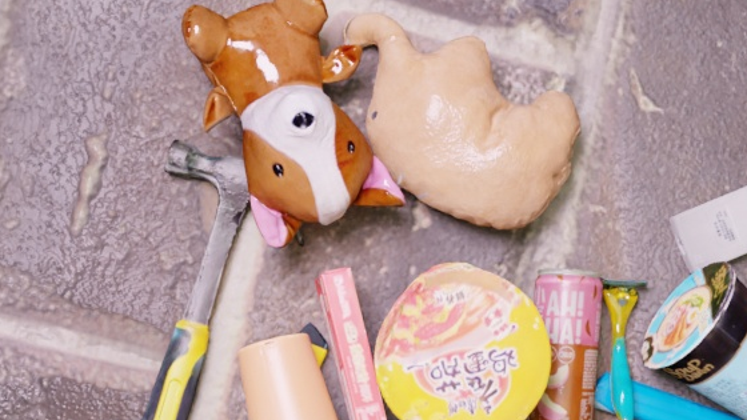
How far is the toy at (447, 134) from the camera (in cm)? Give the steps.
Edge pixels: (344, 35), (569, 176)
True span ≈ 22.0 cm
Span in pixels = √((569 − 344)² + (176 − 35)²) = 266 px
Focal length ≈ 1220 px
Distance = focal length × true span ÷ span in pixels = 1220 × 22.0 ÷ 266 = 100.9 cm
